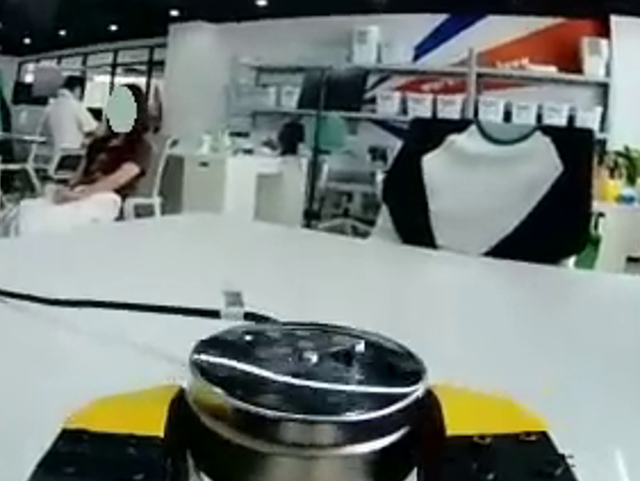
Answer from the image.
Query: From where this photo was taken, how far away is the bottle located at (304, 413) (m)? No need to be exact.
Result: 0.09m
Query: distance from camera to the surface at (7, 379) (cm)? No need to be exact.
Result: 27cm
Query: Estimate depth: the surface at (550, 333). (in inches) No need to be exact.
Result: 18in
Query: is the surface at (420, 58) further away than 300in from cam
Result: no
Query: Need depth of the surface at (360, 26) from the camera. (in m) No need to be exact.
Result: 4.99m
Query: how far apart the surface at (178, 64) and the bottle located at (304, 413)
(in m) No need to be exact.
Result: 5.65m
